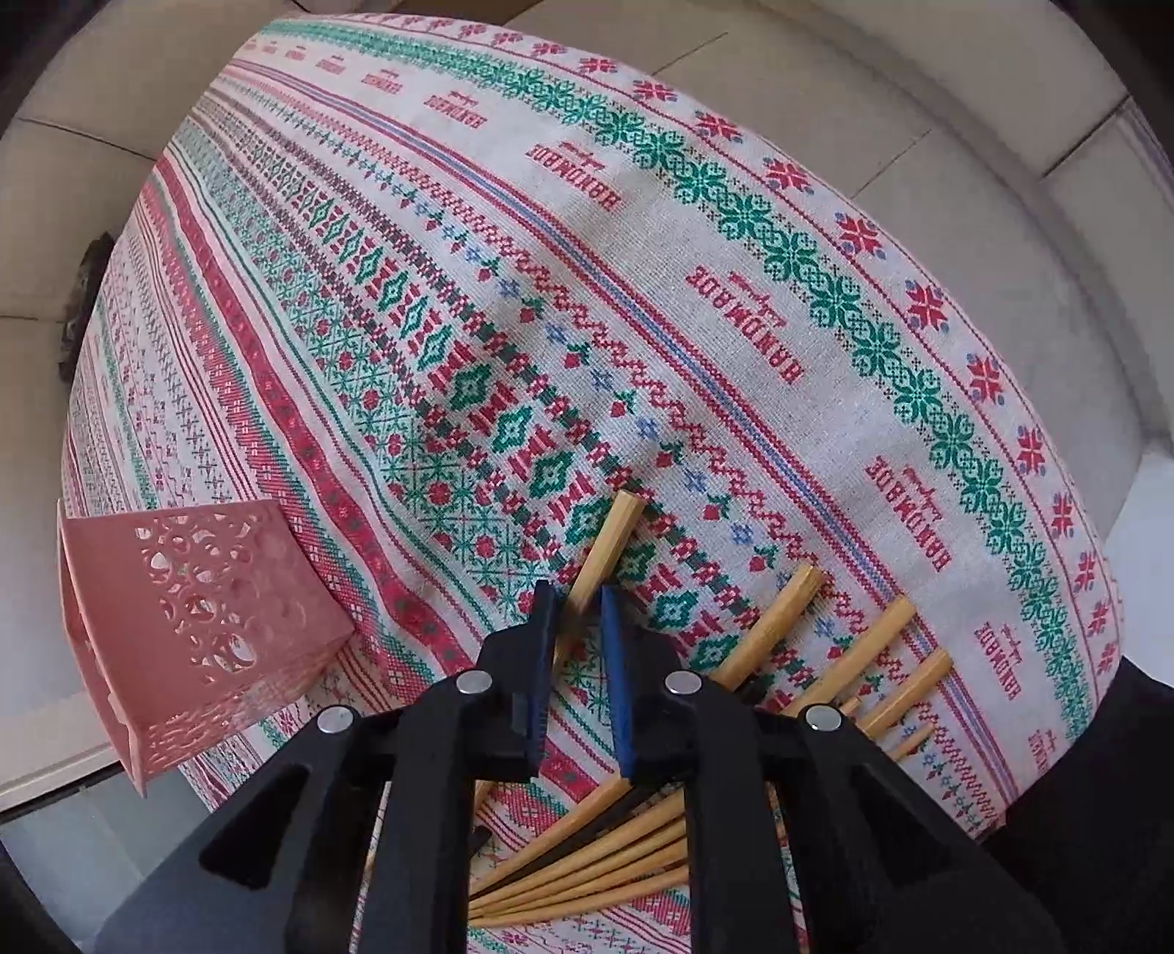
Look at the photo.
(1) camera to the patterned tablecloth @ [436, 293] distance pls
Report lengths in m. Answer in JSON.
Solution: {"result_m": 0.123}
